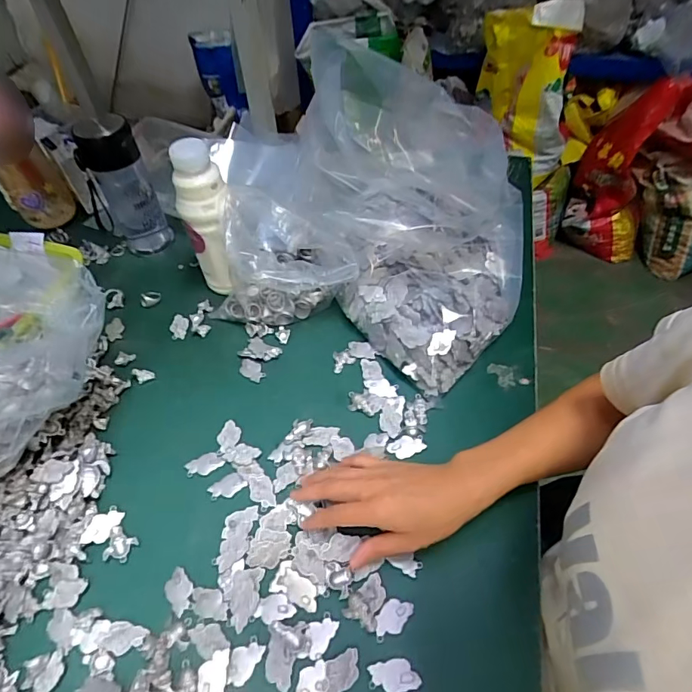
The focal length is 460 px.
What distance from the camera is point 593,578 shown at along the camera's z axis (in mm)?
246

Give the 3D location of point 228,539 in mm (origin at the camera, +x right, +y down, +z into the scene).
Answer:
(-106, 175, 416)

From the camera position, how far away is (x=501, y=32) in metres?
1.32

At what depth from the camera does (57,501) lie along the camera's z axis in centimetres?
42.9

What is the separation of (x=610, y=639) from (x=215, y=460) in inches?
14.15

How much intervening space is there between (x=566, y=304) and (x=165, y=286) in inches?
54.07

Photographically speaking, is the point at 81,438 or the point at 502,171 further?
the point at 502,171

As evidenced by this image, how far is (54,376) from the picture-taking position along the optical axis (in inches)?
16.72

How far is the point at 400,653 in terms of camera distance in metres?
0.36

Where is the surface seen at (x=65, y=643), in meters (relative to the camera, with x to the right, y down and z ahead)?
(-0.227, 0.241, 0.373)

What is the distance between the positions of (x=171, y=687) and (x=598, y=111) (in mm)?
1921

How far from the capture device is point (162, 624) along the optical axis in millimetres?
379

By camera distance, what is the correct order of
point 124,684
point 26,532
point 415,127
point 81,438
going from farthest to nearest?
point 415,127, point 81,438, point 26,532, point 124,684

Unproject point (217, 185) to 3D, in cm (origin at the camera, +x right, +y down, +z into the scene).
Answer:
(-14.4, -18.0, 51.6)

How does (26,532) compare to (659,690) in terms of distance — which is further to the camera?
(26,532)

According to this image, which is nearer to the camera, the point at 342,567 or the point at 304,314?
the point at 342,567

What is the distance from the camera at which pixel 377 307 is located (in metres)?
0.54

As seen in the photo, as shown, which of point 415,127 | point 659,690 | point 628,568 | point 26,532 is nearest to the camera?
point 659,690

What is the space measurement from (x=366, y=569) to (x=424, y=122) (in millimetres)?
545

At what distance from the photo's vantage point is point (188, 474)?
18.24 inches

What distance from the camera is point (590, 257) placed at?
5.521 feet

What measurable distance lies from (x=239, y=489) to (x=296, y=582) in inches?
4.15

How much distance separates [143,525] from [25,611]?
0.11m
